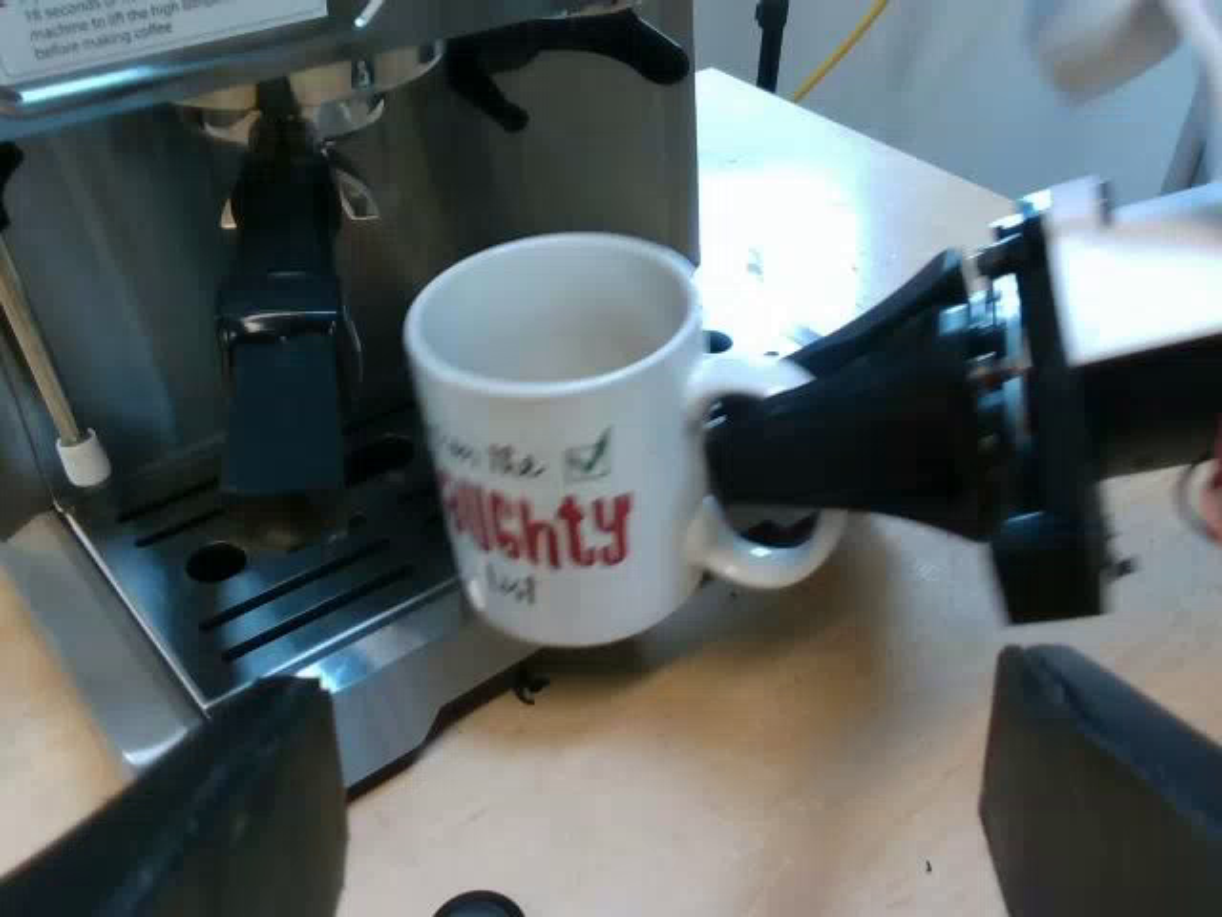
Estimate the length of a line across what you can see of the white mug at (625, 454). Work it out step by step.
Real span: about 11.7 cm
Opposite edges: (561, 233), (672, 615)
Span in pixels = sqrt((672 - 561)^2 + (615 - 233)^2) = 398 px
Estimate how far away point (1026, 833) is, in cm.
11.0
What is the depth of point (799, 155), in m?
0.773
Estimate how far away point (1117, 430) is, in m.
0.254
